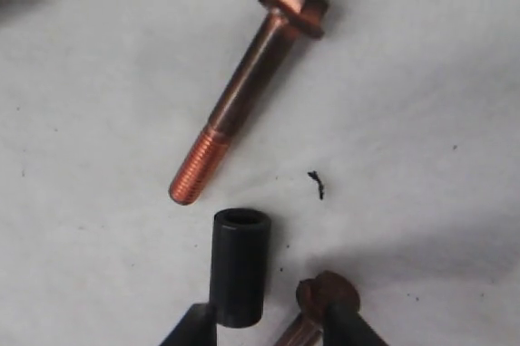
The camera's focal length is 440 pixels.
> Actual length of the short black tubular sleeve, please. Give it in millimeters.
about 38mm
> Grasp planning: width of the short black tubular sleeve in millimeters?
about 18mm
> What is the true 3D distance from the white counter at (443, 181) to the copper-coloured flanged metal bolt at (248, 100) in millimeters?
about 60mm
